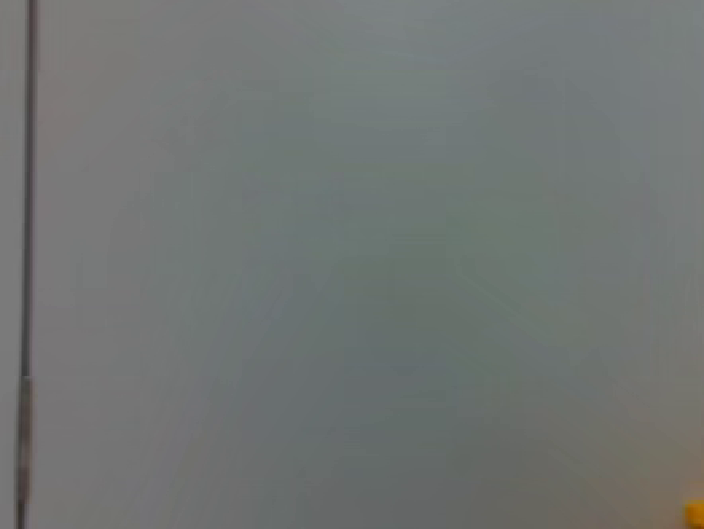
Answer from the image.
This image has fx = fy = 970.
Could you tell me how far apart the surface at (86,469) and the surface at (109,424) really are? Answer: 1.8 centimeters.
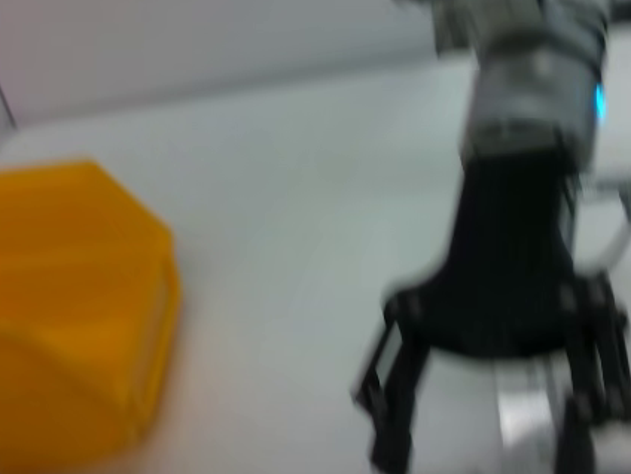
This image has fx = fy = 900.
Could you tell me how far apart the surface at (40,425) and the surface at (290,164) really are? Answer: 30.2 centimeters.
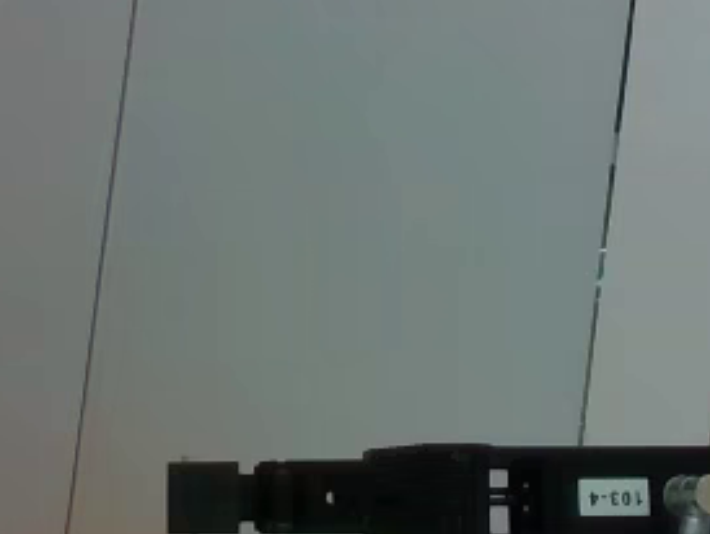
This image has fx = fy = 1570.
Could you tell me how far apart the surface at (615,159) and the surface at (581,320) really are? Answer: 9.7 centimeters.
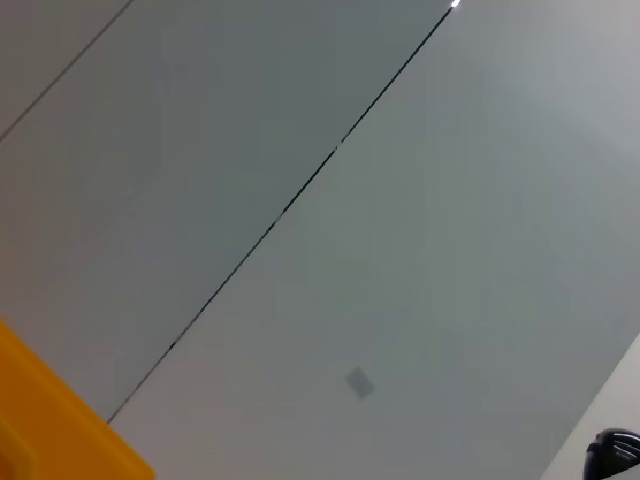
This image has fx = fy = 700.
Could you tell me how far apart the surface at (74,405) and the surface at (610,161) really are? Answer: 61.3 centimeters.
